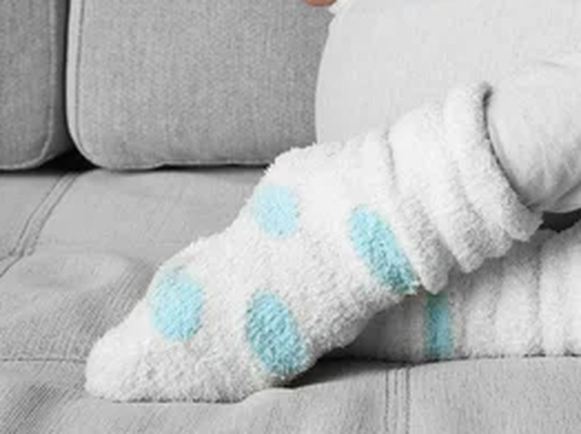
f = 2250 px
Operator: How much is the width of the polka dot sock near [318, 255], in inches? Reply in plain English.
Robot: In reality, the polka dot sock near [318, 255] is 3.8 in wide.
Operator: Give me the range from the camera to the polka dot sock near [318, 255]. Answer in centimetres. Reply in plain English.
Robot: Measured from the camera, the polka dot sock near [318, 255] is 118.9 cm away.
